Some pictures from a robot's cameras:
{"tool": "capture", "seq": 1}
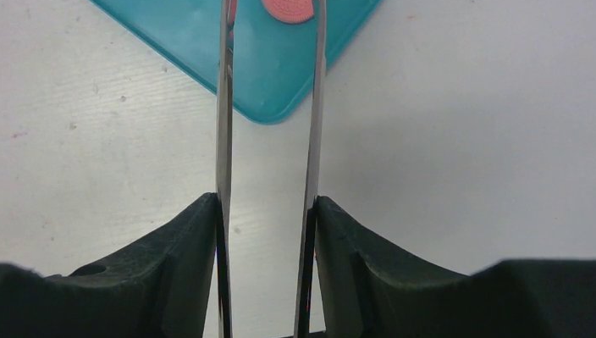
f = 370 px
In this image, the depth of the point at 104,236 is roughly 27 centimetres.
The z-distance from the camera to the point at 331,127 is 28 centimetres.
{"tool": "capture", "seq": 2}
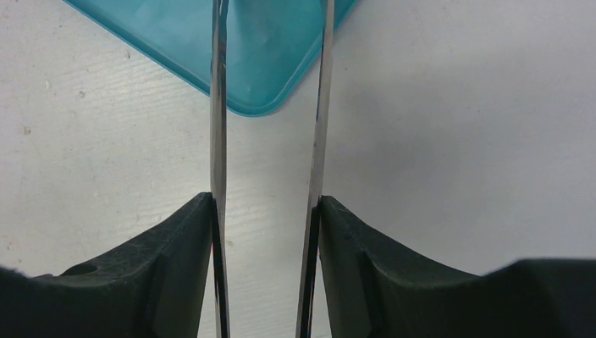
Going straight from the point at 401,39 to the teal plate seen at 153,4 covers 14 centimetres.
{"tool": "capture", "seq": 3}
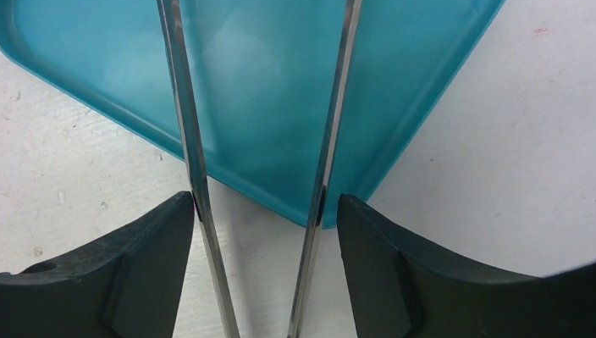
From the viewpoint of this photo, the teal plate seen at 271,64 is 16 centimetres away.
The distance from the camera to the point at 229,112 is 17 centimetres.
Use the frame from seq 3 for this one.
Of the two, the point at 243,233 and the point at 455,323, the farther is the point at 243,233.
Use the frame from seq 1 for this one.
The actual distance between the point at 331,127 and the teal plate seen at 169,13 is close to 14 centimetres.
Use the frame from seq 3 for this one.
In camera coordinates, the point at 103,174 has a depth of 17 centimetres.
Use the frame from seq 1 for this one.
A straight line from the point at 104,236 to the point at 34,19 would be 17 centimetres long.
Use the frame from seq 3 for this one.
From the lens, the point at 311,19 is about 16 centimetres away.
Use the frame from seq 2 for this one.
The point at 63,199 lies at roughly 22 centimetres from the camera.
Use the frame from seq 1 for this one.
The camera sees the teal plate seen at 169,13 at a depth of 25 centimetres.
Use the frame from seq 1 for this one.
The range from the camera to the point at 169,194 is 27 centimetres.
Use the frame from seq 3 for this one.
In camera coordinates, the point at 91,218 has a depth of 17 centimetres.
